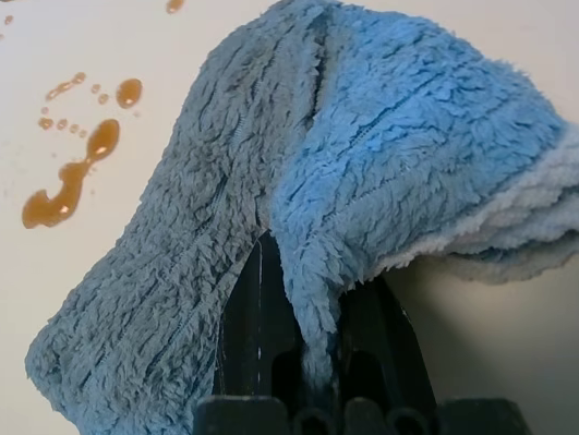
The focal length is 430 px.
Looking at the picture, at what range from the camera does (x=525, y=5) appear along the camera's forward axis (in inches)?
4.97

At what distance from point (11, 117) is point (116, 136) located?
0.068 m

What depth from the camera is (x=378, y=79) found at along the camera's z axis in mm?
99

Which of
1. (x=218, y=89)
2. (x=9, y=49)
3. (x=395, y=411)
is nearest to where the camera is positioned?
(x=395, y=411)

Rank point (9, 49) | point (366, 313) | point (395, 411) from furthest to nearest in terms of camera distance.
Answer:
1. point (9, 49)
2. point (366, 313)
3. point (395, 411)

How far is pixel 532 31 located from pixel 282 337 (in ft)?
0.366

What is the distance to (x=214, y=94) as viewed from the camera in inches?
4.84

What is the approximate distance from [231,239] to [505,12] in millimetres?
104

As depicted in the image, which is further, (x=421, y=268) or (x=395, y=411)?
(x=421, y=268)

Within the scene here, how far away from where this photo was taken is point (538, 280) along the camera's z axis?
0.112m

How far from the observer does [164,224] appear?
121 mm

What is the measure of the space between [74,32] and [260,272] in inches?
6.61

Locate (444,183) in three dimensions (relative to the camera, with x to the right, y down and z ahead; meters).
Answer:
(0.032, -0.007, 0.090)

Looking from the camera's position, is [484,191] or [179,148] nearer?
[484,191]

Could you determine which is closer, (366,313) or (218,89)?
(366,313)

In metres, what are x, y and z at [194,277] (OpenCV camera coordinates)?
(-0.026, 0.016, 0.115)

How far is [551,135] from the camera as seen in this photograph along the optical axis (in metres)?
0.090

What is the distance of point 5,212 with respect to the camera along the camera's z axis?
174 millimetres

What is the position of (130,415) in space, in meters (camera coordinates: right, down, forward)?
(-0.040, 0.050, 0.107)

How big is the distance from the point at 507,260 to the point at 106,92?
16.0 centimetres

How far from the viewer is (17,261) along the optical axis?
0.538 ft

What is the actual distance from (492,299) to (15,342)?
16.0 centimetres

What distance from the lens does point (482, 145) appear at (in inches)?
3.56
